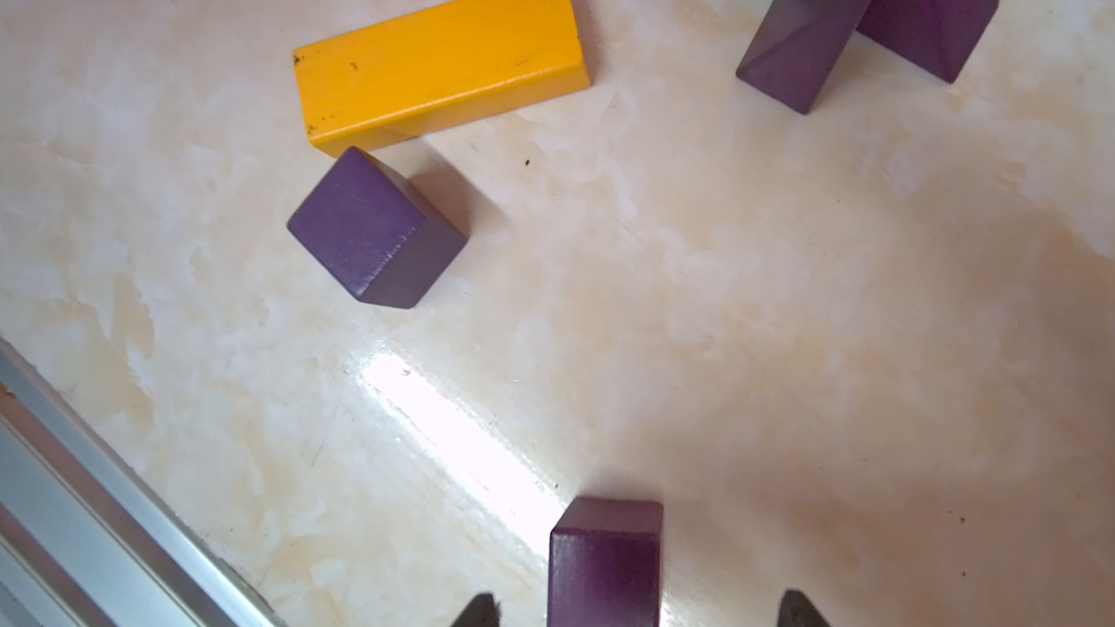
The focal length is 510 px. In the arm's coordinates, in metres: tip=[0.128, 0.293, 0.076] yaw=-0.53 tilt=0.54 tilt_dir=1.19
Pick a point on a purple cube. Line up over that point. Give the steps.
Purple cube: at (606, 534)
Where the gripper would land: (646, 554)
Offset right in the image ≈ -0.011 m
Offset up in the image ≈ 0.004 m
Image right, in the arm's axes = (cos(yaw), sin(yaw)) = (cos(-0.53), sin(-0.53)) = (0.863, -0.506)
Image up, in the arm's axes = (-sin(yaw), cos(yaw)) = (0.506, 0.863)
Move = offset right × image right + offset up × image up = -0.011 × (0.863, -0.506) + 0.004 × (0.506, 0.863) = (-0.007, 0.009) m
Target = tip + move = (0.128, 0.293) + (-0.007, 0.009) = (0.121, 0.302) m
Distance to move = √((-0.007)² + 0.009²) = 0.011 m
Lined up before moving (within 0.02 m)? 0.011 < 0.02, so yes
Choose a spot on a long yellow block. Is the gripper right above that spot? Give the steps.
Long yellow block: at (485, 54)
Where the gripper would land: (646, 554)
Offset right in the image ≈ -0.051 m
Offset up in the image ≈ 0.133 m
Image right, in the arm's axes = (cos(yaw), sin(yaw)) = (cos(-0.53), sin(-0.53)) = (0.863, -0.506)
Image up, in the arm's axes = (-sin(yaw), cos(yaw)) = (0.506, 0.863)
Move = offset right × image right + offset up × image up = -0.051 × (0.863, -0.506) + 0.133 × (0.506, 0.863) = (0.023, 0.141) m
Target = tip + move = (0.128, 0.293) + (0.023, 0.141) = (0.151, 0.434) m
Distance to move = √(0.023² + 0.141²) = 0.143 m
Lined up (within 0.02 m)? 0.143 ≥ 0.02, so no
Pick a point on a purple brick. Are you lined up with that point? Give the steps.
Purple brick: at (932, 7)
Where the gripper would land: (646, 554)
Offset right in the image ≈ 0.077 m
Offset up in the image ≈ 0.136 m
Image right, in the arm's axes = (cos(yaw), sin(yaw)) = (cos(-0.53), sin(-0.53)) = (0.863, -0.506)
Image up, in the arm's axes = (-sin(yaw), cos(yaw)) = (0.506, 0.863)
Move = offset right × image right + offset up × image up = 0.077 × (0.863, -0.506) + 0.136 × (0.506, 0.863) = (0.135, 0.078) m
Target = tip + move = (0.128, 0.293) + (0.135, 0.078) = (0.263, 0.371) m
Distance to move = √(0.135² + 0.078²) = 0.156 m
Lined up (within 0.02 m)? 0.156 ≥ 0.02, so no
